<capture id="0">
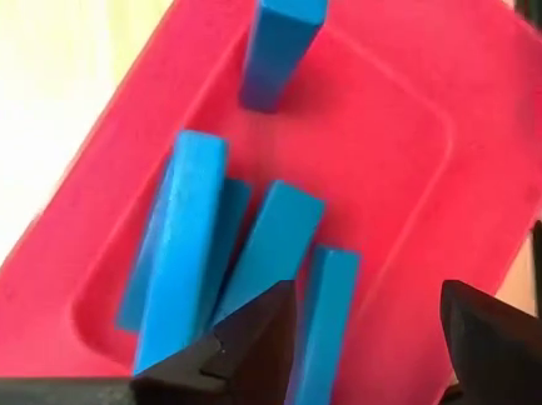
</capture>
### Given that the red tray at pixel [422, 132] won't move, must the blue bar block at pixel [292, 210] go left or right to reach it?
Right.

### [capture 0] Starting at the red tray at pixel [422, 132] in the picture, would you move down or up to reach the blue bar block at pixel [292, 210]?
Down.

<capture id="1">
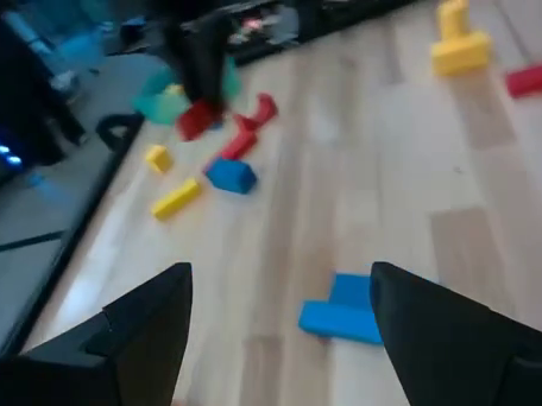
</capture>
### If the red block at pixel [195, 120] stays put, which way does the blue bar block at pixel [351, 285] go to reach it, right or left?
Left.

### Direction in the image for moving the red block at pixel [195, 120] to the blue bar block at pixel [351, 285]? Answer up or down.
Down.

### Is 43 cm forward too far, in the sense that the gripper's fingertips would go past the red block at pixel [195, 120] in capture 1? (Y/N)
Y.

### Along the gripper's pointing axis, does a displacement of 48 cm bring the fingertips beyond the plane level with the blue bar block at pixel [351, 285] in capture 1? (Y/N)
Y.

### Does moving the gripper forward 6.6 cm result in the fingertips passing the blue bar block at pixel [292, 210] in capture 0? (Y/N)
Y.

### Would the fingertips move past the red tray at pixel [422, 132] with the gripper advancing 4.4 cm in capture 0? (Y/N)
N.

